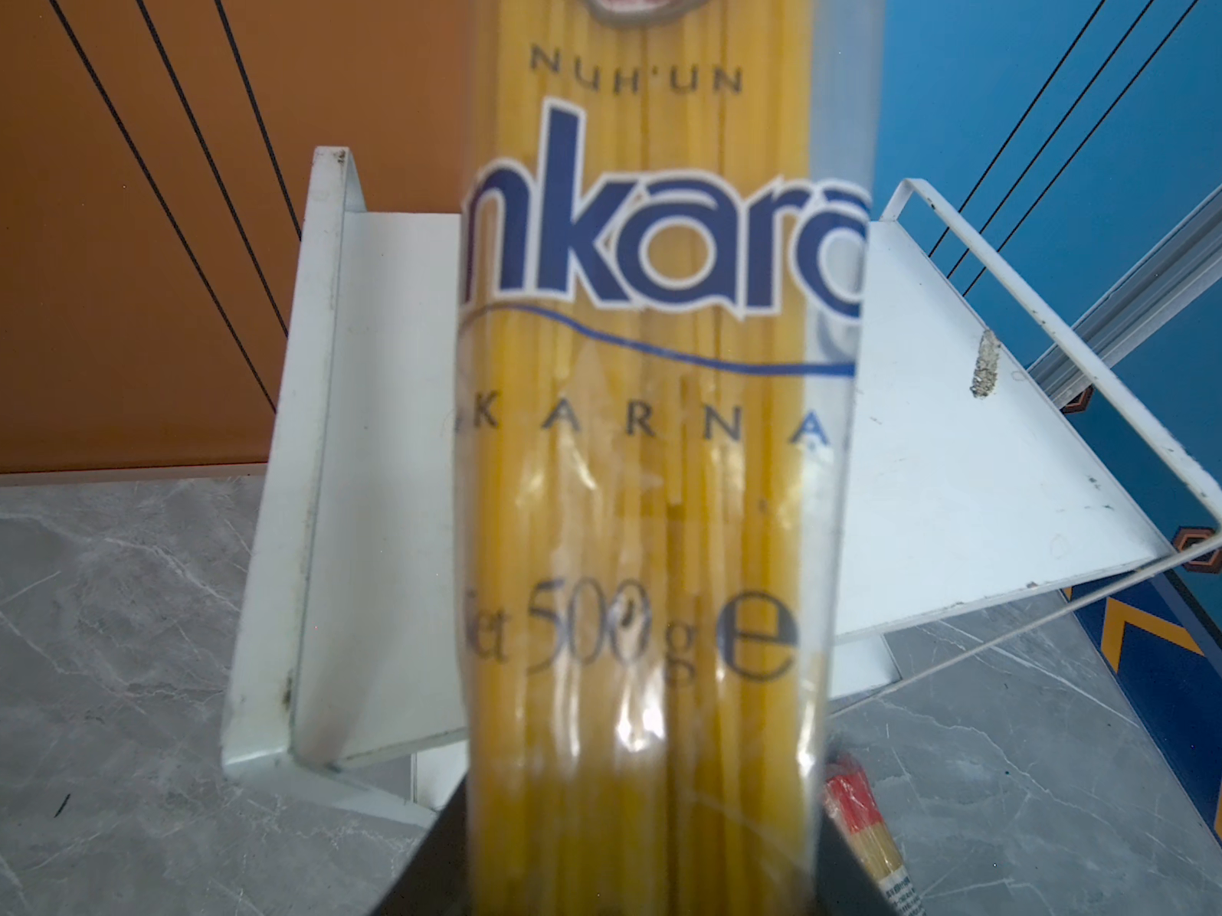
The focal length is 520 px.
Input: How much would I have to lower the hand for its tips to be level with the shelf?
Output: Roughly 3.5 cm
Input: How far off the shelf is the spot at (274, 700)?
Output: Roughly 2.3 cm
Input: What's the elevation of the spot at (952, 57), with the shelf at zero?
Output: Roughly 4.4 cm
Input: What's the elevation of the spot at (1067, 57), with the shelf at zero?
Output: Roughly 5.4 cm
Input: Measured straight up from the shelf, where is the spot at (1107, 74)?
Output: Roughly 4.8 cm
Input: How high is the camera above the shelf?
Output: Roughly 13.9 cm
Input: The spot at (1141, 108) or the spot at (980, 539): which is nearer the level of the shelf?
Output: The spot at (980, 539)
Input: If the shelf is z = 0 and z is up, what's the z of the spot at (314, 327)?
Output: Roughly 2.1 cm
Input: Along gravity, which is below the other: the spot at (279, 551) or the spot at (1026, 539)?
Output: The spot at (1026, 539)
